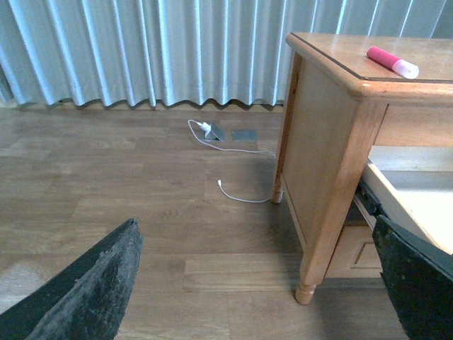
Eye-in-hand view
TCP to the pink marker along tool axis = 0.29 m
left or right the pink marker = Right
